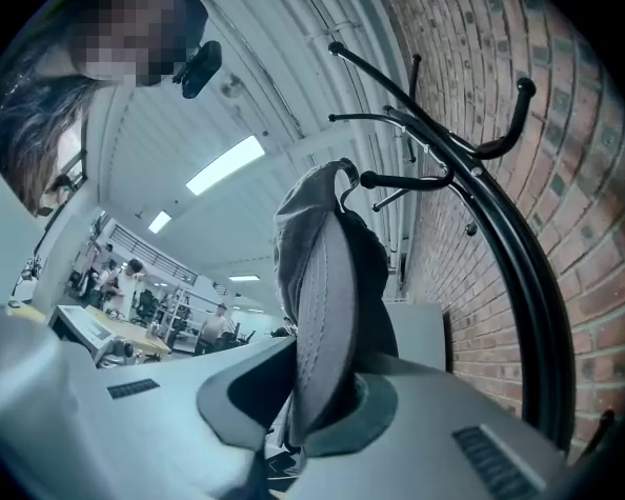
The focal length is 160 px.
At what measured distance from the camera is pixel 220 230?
290.7 centimetres

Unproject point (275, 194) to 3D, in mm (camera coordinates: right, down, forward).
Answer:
(-523, -793, 2145)

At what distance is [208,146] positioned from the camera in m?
1.566

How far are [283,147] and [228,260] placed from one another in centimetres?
332.5

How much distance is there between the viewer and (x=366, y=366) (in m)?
0.069

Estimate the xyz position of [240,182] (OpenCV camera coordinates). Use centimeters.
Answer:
(-89.4, -84.9, 179.3)

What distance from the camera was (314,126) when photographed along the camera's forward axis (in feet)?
4.596

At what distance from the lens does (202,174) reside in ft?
4.820

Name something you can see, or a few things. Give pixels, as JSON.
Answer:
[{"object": "brim", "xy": [318, 288]}]

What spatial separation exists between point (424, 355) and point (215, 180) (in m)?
2.419

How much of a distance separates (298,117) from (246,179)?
36.01 inches

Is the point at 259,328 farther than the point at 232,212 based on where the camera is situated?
Yes

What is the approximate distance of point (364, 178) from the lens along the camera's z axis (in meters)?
0.170

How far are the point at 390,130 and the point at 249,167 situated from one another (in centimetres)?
145.6

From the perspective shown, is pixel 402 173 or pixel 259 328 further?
pixel 259 328

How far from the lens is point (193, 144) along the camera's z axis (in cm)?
151.4

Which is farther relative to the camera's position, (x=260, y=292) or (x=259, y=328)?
(x=260, y=292)

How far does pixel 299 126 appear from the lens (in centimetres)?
140.8
